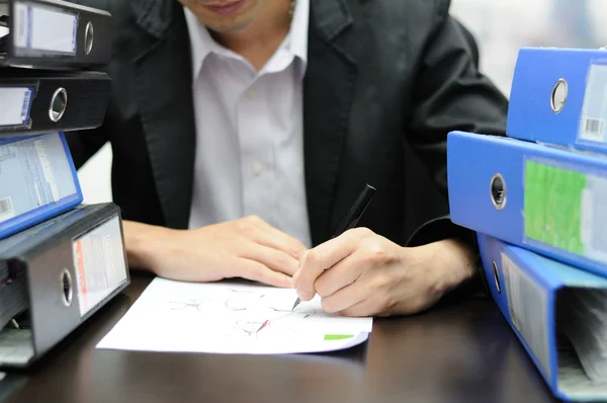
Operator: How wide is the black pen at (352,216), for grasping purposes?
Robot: Approximately 12 mm.
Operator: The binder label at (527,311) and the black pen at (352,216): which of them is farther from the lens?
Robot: The black pen.
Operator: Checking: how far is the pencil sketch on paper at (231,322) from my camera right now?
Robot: Approximately 943 mm.
